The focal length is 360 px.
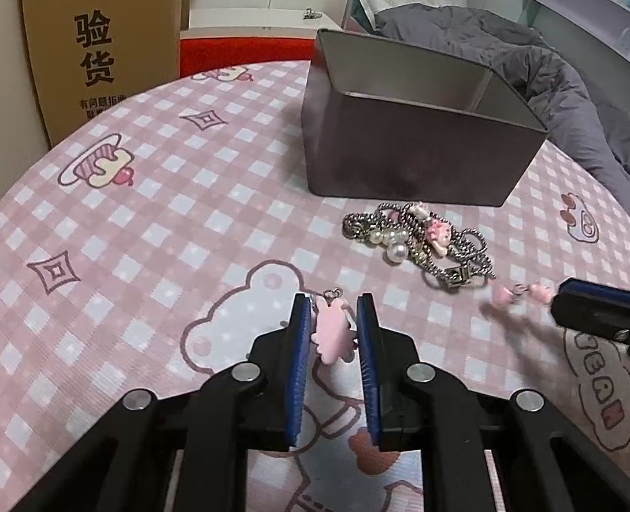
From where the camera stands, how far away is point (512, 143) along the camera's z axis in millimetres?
182

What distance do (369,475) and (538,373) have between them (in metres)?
0.106

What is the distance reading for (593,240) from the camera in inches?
9.15

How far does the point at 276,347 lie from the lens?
97 mm

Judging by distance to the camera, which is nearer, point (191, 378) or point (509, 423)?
point (509, 423)

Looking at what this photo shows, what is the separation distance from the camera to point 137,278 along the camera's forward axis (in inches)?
6.05

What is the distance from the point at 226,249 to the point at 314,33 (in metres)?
1.382

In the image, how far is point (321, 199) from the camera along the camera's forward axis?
20.5 centimetres

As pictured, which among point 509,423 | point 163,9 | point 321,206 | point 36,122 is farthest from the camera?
point 36,122

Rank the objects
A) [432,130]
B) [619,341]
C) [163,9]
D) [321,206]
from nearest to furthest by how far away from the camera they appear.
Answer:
[619,341]
[432,130]
[321,206]
[163,9]

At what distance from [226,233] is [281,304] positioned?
0.157 ft

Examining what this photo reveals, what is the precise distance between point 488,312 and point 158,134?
0.230m

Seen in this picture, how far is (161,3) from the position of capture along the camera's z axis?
0.675 meters

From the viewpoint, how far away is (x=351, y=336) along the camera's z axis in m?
0.128

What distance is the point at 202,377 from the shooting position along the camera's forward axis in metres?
0.134

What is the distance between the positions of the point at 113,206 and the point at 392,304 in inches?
6.17

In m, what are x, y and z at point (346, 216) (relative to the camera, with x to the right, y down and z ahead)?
(0.017, -0.021, 0.196)

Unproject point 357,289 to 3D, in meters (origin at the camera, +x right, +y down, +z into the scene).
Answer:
(0.020, 0.016, 0.173)

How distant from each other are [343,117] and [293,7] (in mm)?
1639

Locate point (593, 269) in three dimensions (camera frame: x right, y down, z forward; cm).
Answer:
(21.0, 1.6, 21.1)

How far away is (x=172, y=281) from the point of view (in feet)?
0.514

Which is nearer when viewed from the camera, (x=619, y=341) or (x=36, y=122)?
(x=619, y=341)
